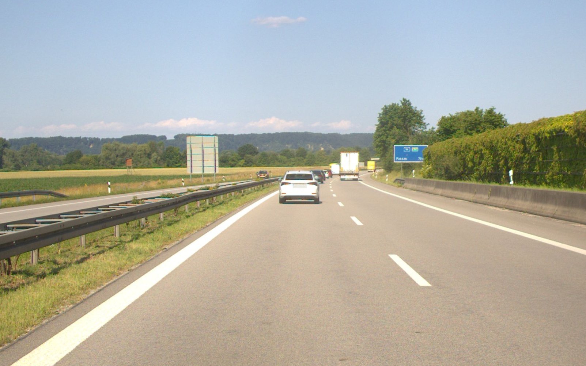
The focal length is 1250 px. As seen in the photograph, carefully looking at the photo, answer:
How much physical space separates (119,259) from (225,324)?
301 inches

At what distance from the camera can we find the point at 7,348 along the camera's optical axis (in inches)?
420

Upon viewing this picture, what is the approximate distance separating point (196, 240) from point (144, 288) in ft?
33.4

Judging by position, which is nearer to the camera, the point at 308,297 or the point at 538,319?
the point at 538,319

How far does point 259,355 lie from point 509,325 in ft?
10.6

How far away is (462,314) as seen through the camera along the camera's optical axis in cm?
1335

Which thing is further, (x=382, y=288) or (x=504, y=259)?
(x=504, y=259)

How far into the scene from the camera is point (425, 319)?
12.9m

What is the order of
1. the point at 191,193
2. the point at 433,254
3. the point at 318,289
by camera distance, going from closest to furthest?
the point at 318,289 < the point at 433,254 < the point at 191,193

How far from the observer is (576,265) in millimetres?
20052

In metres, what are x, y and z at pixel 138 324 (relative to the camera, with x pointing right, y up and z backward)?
(-1.53, -1.40, -12.45)

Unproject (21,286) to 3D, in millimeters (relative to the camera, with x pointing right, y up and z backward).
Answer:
(-3443, -1309, -15931)

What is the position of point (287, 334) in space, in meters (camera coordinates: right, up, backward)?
(-0.06, -1.42, -11.80)

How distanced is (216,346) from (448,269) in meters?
8.75

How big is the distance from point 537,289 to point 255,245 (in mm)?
9538

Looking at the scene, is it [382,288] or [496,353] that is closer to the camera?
[496,353]

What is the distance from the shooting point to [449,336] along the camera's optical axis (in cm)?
1169

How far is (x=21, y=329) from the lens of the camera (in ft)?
38.5

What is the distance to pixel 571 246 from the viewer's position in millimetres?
24625

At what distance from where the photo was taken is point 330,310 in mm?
13785

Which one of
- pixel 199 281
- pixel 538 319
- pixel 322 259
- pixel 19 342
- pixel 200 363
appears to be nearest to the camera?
pixel 200 363

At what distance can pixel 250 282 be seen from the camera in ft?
56.0

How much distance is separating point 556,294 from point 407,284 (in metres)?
2.12
